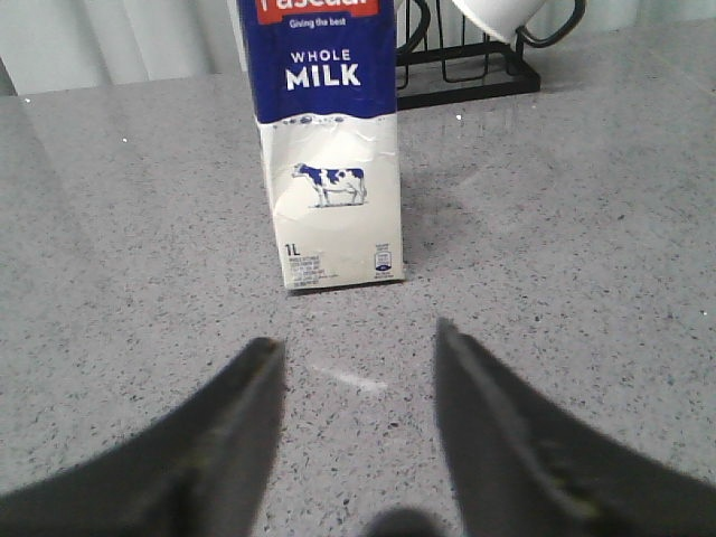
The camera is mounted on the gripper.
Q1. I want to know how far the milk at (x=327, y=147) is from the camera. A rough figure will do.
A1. Its depth is about 28 centimetres.

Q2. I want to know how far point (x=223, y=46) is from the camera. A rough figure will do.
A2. Its depth is about 69 centimetres.

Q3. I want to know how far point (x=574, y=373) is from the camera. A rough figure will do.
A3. Its depth is about 27 centimetres.

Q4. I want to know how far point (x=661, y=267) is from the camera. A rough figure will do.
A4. Its depth is about 32 centimetres.

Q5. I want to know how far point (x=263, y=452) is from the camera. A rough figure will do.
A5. Its depth is about 10 centimetres.

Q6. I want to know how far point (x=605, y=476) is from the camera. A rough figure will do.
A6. Its depth is about 7 centimetres.

